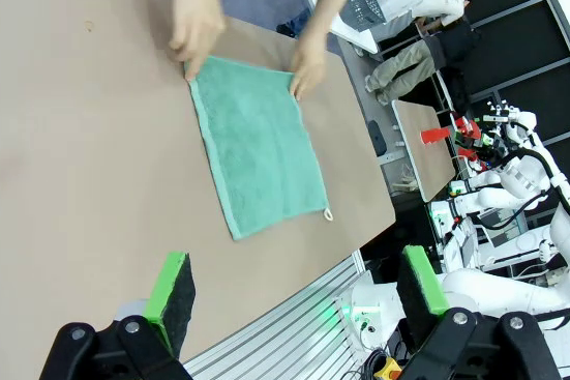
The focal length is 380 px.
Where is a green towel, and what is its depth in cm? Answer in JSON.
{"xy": [263, 162], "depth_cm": 71.8}
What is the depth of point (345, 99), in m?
1.159
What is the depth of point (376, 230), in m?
1.046
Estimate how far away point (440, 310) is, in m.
0.105
